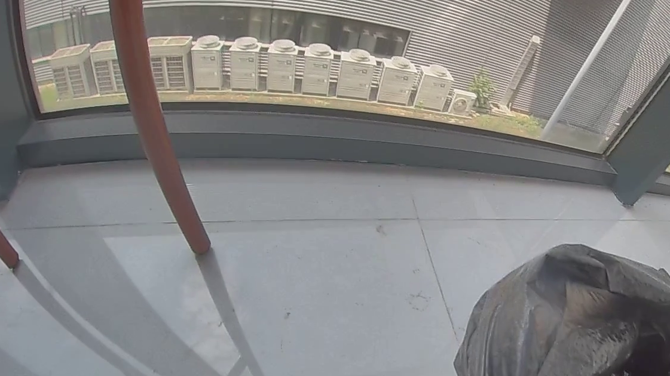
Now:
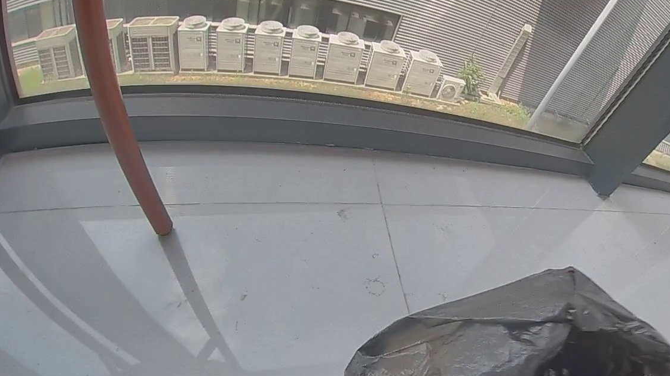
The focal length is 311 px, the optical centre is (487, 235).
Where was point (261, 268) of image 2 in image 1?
[307, 286]
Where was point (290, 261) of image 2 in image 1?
[336, 278]
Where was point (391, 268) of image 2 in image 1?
[435, 283]
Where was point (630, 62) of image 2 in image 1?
[651, 73]
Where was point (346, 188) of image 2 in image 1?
[385, 205]
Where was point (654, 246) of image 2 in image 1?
out of view
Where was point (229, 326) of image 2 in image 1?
[278, 344]
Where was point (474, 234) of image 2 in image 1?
[511, 248]
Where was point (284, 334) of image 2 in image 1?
[334, 351]
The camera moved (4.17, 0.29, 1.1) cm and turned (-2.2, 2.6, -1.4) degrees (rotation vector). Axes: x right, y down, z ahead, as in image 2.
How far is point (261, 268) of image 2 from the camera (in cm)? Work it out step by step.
In image 1: (307, 286)
Lens distortion: too large to triangulate
Depth ~ 34.6 cm
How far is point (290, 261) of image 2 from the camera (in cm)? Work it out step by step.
In image 1: (336, 278)
Lens distortion: too large to triangulate
Depth ~ 37.3 cm
